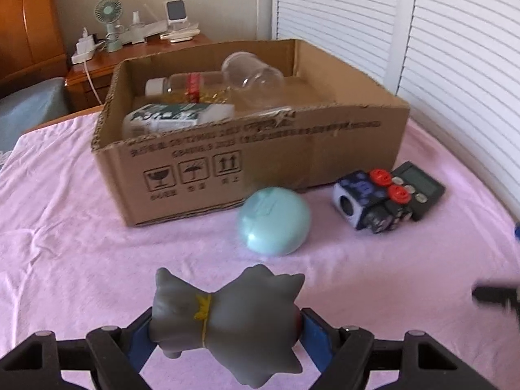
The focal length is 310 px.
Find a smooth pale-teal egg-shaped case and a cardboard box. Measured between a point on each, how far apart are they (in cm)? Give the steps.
Smooth pale-teal egg-shaped case: at (275, 226), depth ≈ 20.2 cm
Cardboard box: at (259, 159), depth ≈ 21.3 cm
Difference across the image ≈ 5.0 cm
Depth difference = 21.3 - 20.2 = 1.1 cm
Distance = √(difference across the image² + depth difference²) = √(5.0² + 1.1²) = 5.1 cm
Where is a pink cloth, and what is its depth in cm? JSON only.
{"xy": [71, 253], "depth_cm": 22.1}
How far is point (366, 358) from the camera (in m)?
0.08
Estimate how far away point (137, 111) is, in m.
0.23
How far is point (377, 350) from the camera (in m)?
0.09
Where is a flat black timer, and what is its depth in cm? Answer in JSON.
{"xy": [418, 189], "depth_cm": 24.2}
